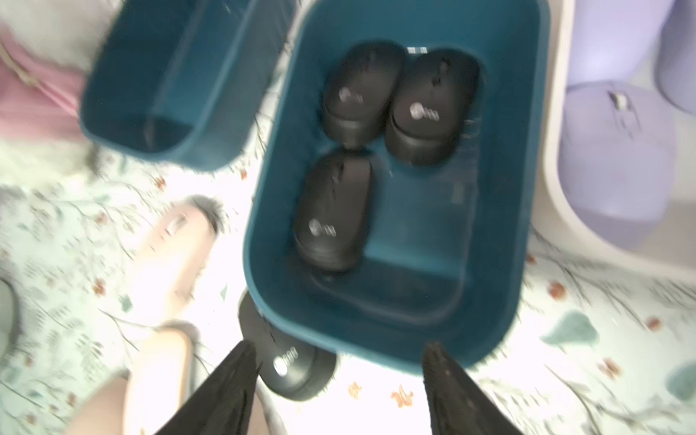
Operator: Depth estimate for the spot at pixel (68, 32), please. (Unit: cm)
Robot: 22.9 cm.
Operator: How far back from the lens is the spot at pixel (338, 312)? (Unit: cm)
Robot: 20.1 cm.
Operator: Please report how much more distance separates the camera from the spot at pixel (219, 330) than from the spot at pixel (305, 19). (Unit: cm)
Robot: 3.6 cm.
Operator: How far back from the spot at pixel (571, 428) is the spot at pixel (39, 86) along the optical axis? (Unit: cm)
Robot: 5.9 cm.
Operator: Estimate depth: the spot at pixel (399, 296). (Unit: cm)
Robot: 21.0 cm.
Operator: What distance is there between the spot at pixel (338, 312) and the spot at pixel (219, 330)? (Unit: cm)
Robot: 12.4 cm.
